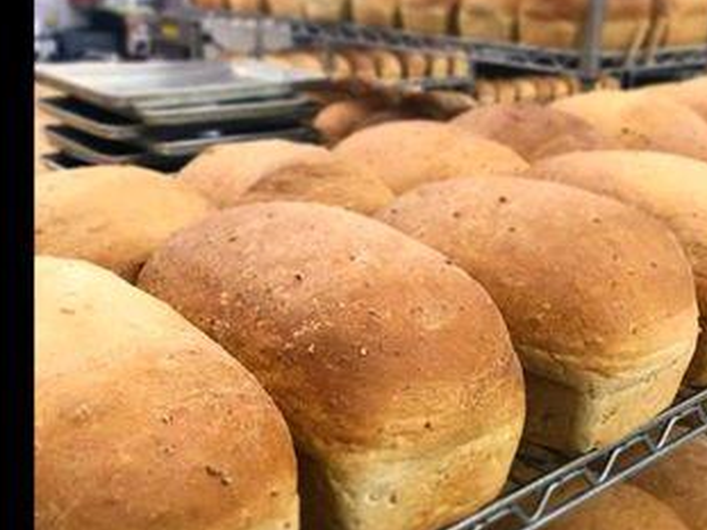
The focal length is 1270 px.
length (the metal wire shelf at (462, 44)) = 1.22 m.
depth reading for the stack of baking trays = 2.06 m.
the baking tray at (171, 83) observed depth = 2.23 m.
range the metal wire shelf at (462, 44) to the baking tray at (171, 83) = 0.85 m.
